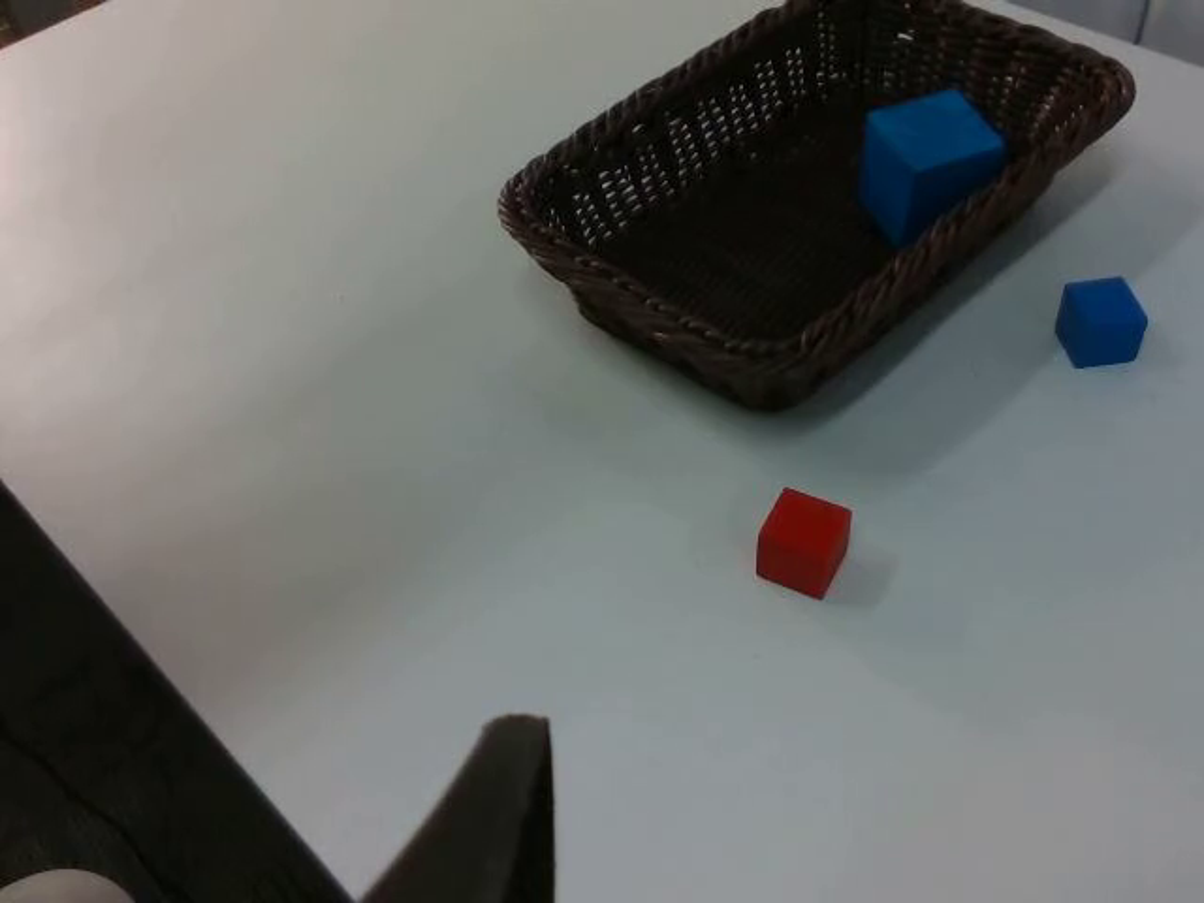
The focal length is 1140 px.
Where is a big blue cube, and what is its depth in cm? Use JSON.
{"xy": [926, 164], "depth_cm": 54.5}
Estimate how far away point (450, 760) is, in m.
0.432
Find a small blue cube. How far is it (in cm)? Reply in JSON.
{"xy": [1101, 320], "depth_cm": 52.0}
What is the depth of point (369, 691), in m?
0.454
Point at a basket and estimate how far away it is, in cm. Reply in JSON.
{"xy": [640, 311], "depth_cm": 49.8}
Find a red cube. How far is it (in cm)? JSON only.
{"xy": [804, 542], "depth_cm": 45.1}
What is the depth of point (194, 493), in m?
0.533
